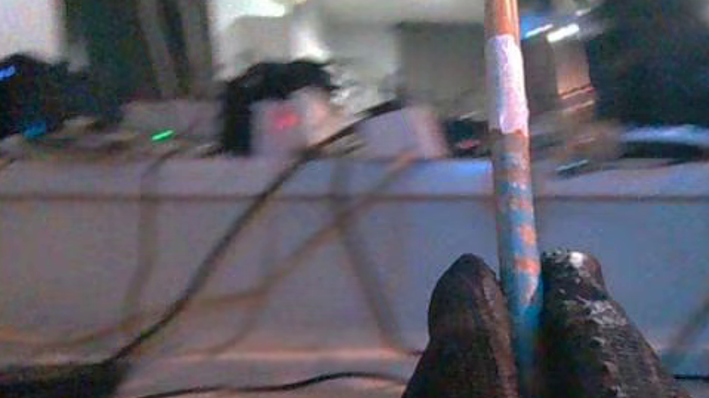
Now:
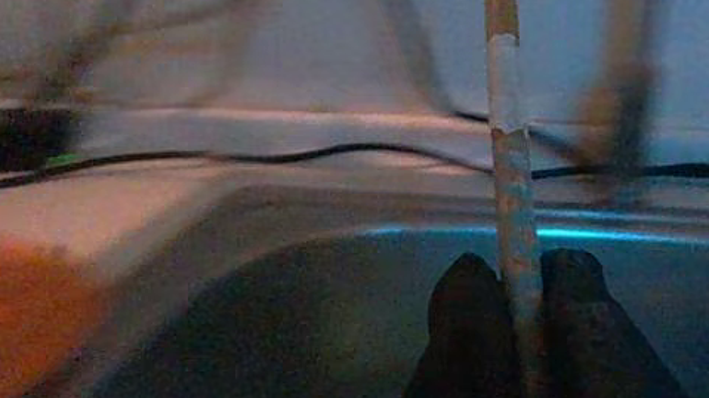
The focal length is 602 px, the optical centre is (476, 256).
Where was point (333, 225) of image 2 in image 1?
out of view
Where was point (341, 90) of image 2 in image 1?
[327, 336]
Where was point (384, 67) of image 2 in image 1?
[357, 319]
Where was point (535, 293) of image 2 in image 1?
on the gripper
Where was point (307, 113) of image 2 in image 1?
[302, 353]
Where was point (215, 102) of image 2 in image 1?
[235, 349]
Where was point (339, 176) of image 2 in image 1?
out of view
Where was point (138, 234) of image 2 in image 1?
out of view
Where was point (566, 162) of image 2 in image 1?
hidden
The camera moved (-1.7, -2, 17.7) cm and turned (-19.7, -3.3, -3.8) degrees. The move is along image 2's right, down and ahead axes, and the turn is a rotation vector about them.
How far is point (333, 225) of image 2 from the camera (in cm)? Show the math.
In image 1: out of view, so can't triangulate
Estimated depth ~ 36.2 cm
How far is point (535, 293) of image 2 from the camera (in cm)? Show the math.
In image 1: it moves with the camera, so can't triangulate
Estimated depth ~ 9.0 cm
